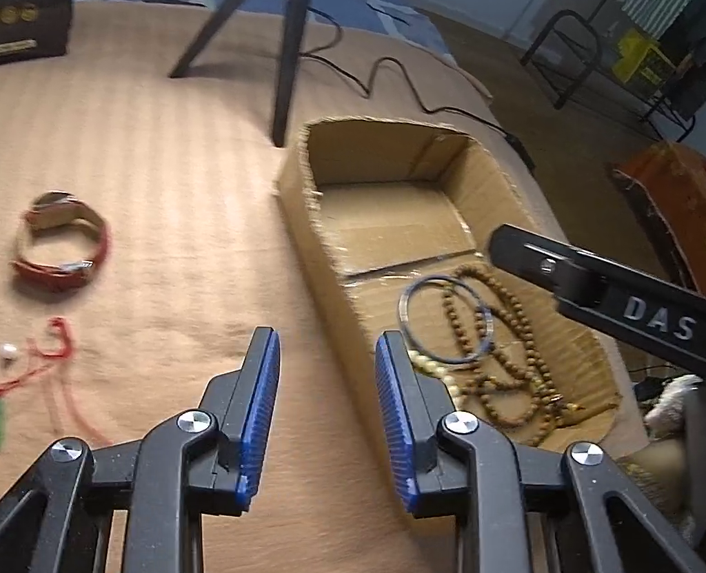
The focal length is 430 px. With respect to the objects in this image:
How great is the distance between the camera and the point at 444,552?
220 mm

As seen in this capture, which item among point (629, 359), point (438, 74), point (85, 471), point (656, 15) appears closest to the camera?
point (85, 471)

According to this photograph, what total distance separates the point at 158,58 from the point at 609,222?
138.0 centimetres

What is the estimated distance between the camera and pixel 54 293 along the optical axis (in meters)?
0.20

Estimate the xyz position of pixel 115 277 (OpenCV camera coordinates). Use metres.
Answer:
(-0.137, -0.002, 0.220)

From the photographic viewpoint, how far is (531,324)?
313 mm

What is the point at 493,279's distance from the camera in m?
0.33

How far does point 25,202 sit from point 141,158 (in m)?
0.09

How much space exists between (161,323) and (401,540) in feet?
0.61

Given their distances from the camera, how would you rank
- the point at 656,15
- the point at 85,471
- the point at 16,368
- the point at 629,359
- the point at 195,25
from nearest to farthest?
the point at 85,471
the point at 16,368
the point at 195,25
the point at 629,359
the point at 656,15

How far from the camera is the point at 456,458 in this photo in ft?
0.25

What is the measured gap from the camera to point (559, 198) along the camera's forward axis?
1.14 metres

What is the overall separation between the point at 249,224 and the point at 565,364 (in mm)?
253

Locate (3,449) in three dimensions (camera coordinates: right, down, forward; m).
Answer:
(-0.171, 0.090, 0.148)

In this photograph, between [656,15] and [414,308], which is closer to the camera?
[414,308]

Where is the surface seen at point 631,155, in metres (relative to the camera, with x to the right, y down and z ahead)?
(1.425, -0.608, 1.738)

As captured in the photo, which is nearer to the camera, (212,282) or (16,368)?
(16,368)

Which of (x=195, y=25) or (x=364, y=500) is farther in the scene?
(x=195, y=25)

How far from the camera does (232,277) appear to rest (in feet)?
0.83

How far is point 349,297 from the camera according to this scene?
205 mm

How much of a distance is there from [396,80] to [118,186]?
33.9 centimetres

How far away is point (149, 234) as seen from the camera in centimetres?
24.2

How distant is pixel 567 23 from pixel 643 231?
108.3 cm
